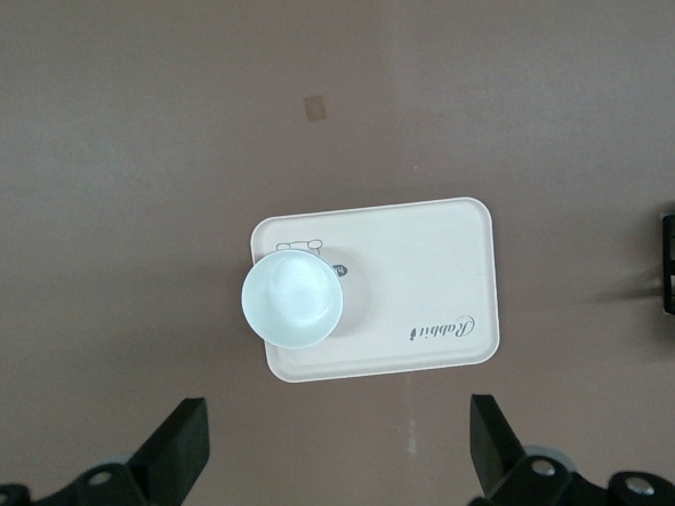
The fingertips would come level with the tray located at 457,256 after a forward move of 406 mm.
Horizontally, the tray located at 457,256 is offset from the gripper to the right.
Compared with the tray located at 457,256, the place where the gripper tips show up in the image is lower.
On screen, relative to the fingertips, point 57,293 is higher.
